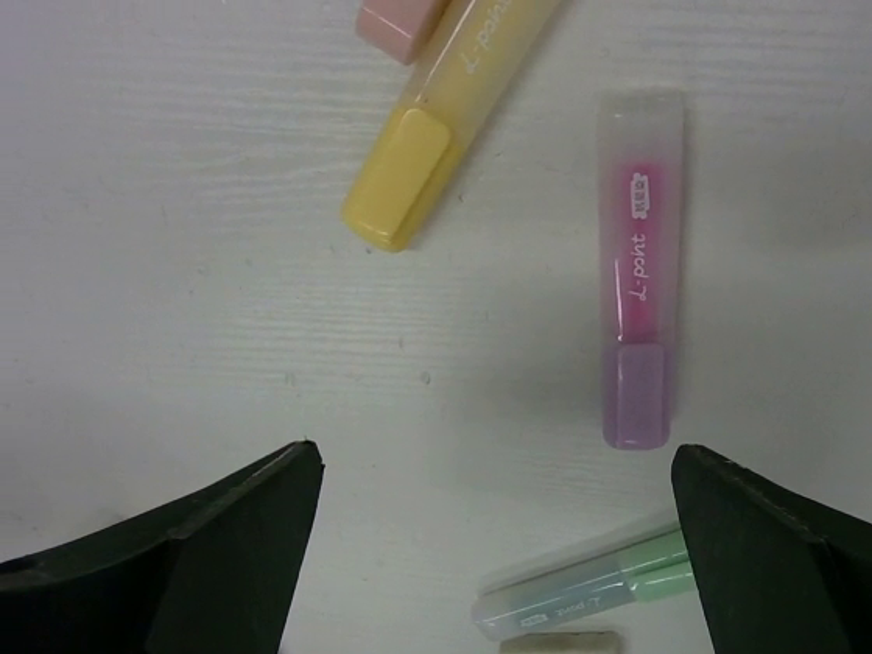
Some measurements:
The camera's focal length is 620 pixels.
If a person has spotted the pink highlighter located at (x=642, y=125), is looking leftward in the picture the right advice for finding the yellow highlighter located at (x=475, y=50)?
yes
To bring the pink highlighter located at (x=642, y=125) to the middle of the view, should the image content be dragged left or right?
left
